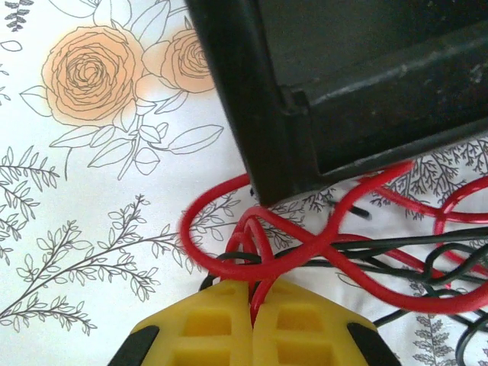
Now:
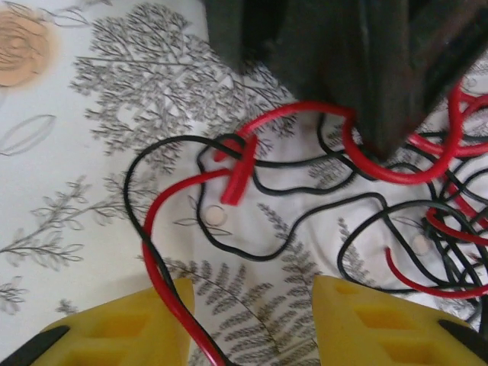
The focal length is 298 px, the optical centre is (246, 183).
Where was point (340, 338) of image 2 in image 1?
on the gripper
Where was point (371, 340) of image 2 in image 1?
on the gripper
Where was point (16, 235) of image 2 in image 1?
[163, 229]
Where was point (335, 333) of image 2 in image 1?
on the gripper
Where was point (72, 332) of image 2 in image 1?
on the gripper
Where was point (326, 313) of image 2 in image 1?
on the gripper
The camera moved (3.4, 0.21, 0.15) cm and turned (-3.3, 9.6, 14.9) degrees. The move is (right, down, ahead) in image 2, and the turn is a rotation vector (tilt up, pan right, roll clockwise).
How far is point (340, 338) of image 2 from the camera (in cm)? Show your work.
Same point in image 1: it moves with the camera, so can't triangulate
Depth ≈ 6.7 cm
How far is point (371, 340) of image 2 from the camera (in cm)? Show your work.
Same point in image 1: it moves with the camera, so can't triangulate
Depth ≈ 5.8 cm
